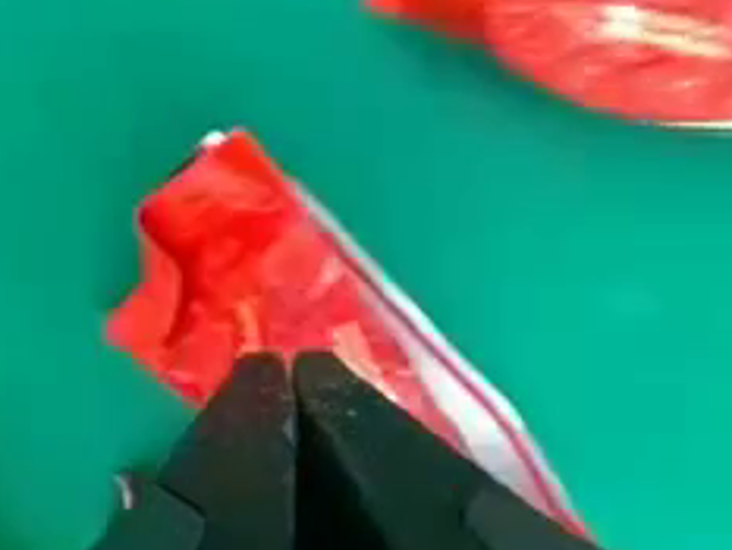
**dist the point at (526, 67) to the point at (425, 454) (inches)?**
Looks like 2.4 inches.

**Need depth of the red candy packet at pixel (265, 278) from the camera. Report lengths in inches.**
It's roughly 5.3 inches from the lens.

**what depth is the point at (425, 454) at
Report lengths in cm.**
I'd estimate 8.3 centimeters.

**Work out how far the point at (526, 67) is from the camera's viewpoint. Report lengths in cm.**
The point at (526, 67) sits about 12.6 centimeters away.

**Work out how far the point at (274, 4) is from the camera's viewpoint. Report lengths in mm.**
The depth is 133 millimeters.

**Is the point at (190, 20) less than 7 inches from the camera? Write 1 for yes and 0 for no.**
1

